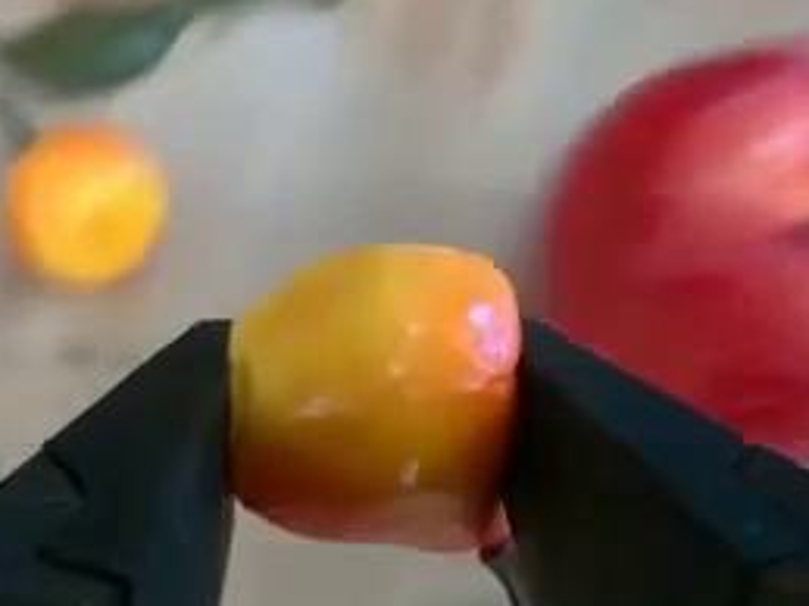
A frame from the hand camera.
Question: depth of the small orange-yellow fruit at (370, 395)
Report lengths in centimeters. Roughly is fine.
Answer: Roughly 9 cm

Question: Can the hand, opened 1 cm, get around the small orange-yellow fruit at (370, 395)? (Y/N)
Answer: N

